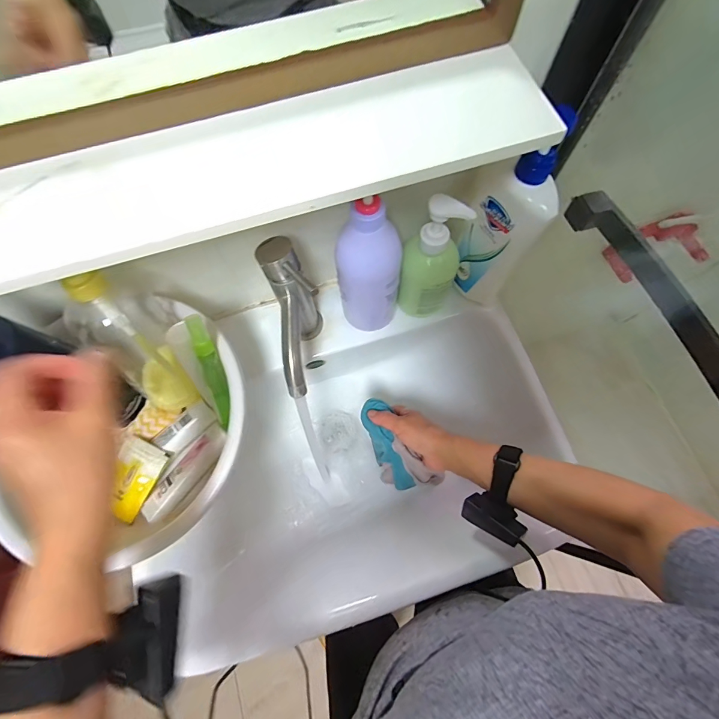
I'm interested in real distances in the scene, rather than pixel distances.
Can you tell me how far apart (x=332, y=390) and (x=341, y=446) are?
3.95 inches

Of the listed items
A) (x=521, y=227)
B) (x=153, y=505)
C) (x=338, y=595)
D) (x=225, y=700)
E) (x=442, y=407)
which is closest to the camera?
(x=521, y=227)

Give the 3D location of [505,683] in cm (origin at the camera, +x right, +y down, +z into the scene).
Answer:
(8.4, 18.7, 21.0)

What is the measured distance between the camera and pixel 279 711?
3.622ft

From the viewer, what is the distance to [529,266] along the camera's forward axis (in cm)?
56.7

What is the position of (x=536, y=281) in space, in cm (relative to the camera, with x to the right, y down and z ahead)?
(27.6, -12.2, 56.8)

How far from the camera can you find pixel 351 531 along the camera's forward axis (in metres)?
0.590

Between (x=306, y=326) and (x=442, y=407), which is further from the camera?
(x=442, y=407)

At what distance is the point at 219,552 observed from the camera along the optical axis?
1.673 feet

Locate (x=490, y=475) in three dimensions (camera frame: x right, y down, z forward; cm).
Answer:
(15.5, 13.8, 43.2)

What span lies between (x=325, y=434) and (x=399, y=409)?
0.166 m

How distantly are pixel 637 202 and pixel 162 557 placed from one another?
1.081m

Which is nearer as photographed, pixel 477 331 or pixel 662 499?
pixel 662 499

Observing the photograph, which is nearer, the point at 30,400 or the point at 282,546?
the point at 30,400

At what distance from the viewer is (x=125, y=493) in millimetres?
460

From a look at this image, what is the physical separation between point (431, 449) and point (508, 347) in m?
0.202

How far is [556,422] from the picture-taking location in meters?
0.518

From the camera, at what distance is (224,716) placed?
3.481ft

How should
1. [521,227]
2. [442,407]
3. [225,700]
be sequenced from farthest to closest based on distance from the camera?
[225,700] > [442,407] > [521,227]

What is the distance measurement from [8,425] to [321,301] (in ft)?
1.332

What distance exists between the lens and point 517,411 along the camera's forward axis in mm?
536

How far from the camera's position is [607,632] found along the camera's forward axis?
212 mm

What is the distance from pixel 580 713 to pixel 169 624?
0.256m
